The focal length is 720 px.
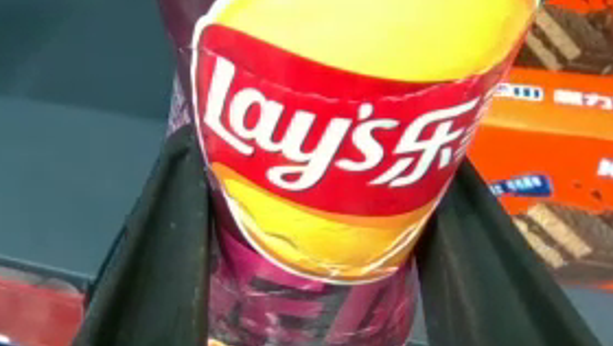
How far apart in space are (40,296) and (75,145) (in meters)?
0.109

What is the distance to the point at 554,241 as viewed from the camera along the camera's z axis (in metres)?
0.353

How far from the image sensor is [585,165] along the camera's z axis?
1.028 feet

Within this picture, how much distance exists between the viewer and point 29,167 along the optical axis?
438 millimetres

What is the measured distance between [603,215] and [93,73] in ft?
1.137

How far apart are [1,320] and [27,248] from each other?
0.151ft

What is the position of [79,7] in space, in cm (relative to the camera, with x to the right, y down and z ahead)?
(-18.2, -13.3, 55.9)

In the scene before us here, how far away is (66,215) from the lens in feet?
1.348

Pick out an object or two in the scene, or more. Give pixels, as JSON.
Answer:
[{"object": "maroon chip can", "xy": [364, 106]}]

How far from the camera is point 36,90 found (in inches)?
19.32

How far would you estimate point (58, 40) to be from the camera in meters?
0.530

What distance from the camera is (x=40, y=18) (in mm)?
548

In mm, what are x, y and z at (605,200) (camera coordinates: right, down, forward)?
(132, 12, 326)

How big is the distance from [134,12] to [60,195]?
0.635ft

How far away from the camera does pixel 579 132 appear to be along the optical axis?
0.302 m
